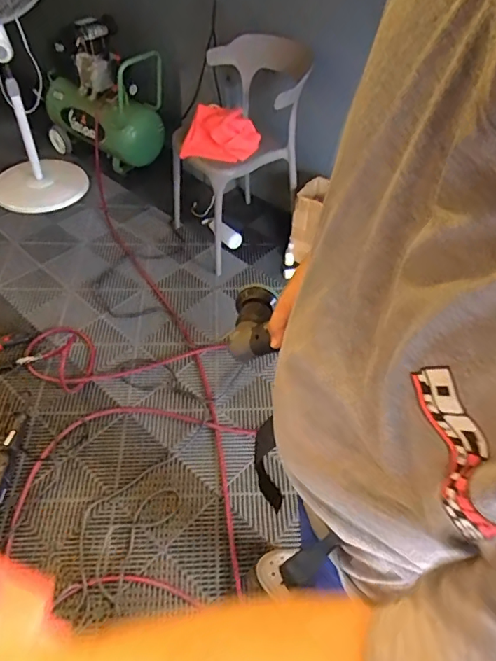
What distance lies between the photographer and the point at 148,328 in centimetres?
172.8

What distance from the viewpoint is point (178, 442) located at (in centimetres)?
144.4

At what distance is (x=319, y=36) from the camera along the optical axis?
1594 mm

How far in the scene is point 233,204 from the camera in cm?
221.6

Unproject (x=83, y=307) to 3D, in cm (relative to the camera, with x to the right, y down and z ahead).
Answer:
(-60.2, -8.3, 179.0)

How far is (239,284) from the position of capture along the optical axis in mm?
1887

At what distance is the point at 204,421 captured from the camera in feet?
4.89

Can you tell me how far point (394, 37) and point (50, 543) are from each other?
52.16 inches

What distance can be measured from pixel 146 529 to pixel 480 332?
124.5 cm

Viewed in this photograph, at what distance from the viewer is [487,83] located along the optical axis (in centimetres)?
18.8

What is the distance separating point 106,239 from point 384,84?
1.91m

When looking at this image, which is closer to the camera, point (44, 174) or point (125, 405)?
point (125, 405)

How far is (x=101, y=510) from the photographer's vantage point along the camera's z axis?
1297 mm

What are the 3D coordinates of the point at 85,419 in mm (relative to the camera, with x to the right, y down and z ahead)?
(-489, 268, 1470)

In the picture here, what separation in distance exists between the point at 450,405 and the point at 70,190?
89.54 inches

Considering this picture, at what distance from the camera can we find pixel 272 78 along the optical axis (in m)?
1.72

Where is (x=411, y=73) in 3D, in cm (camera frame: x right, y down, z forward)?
(7.9, -12.5, 23.8)

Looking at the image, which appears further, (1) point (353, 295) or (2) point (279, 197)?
(2) point (279, 197)

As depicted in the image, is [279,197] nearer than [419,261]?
No

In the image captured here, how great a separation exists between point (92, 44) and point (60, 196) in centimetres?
63.5

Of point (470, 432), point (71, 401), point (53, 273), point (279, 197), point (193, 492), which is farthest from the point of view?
point (279, 197)

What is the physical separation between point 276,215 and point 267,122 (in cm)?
46.2

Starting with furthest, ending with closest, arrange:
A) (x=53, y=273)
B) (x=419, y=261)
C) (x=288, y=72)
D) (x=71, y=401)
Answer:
(x=53, y=273) → (x=288, y=72) → (x=71, y=401) → (x=419, y=261)
